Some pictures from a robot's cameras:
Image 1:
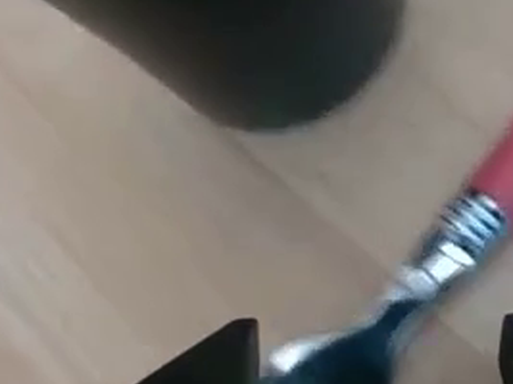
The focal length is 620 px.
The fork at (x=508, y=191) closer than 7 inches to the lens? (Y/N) Y.
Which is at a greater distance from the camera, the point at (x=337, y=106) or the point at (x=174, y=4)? point at (x=337, y=106)
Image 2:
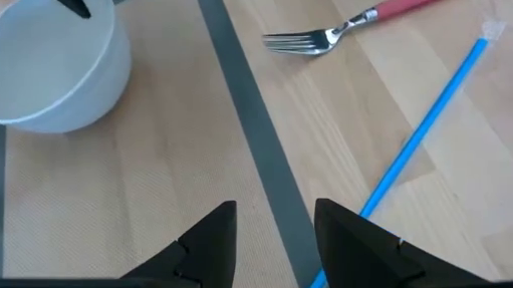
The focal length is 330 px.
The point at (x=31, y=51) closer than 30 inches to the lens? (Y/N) Y.
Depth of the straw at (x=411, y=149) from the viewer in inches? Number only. 9.4
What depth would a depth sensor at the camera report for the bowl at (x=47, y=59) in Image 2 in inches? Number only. 13.3
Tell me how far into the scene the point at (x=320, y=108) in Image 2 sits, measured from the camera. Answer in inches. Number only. 10.7
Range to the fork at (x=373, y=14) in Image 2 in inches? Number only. 11.2
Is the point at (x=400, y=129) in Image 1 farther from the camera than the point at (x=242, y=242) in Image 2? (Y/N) N.
